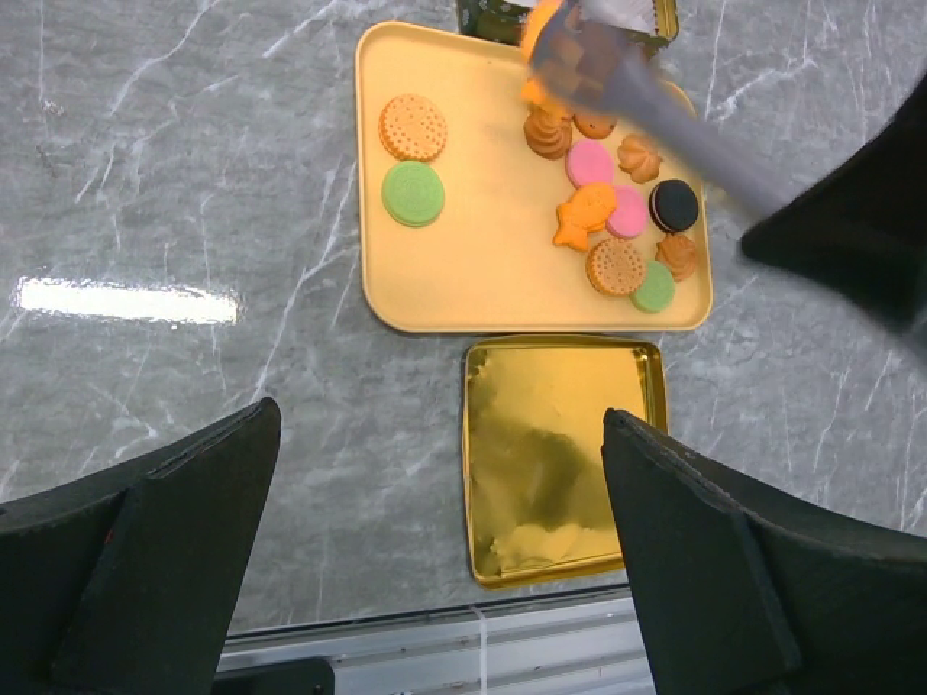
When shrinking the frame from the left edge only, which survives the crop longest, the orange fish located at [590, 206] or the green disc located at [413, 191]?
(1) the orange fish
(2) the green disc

(1)

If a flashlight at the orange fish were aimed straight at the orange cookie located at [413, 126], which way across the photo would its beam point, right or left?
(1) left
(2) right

(1)

